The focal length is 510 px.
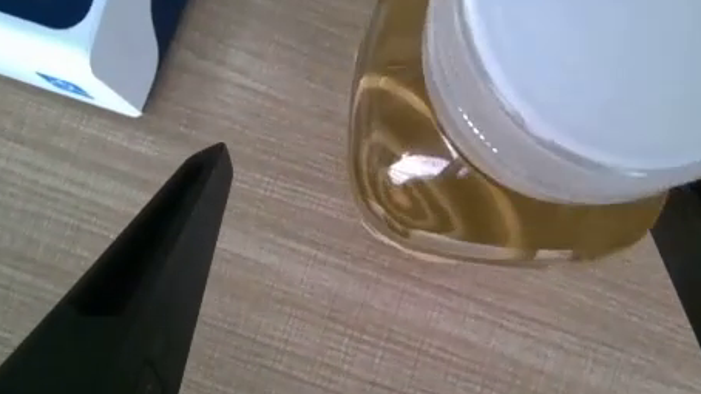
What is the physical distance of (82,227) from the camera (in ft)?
0.731

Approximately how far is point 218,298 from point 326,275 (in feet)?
0.153

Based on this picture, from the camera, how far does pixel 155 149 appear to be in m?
0.225

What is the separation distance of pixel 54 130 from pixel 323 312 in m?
0.141

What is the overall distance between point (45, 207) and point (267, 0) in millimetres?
132

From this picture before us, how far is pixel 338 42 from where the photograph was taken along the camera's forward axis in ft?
0.746

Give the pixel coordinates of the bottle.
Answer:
(425, 193)

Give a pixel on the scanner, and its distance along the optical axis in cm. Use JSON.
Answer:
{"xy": [33, 0], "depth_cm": 17.3}

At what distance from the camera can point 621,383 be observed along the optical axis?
214 millimetres

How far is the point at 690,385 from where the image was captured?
0.214 m

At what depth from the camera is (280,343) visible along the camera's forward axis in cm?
21.8

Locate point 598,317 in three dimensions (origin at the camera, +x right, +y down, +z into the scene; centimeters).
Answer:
(11.0, 5.3, 21.7)

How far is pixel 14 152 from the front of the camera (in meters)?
0.226

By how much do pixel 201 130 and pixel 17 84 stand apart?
0.273ft

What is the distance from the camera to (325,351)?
21.8cm

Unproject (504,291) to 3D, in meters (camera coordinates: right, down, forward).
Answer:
(0.068, 0.041, 0.218)
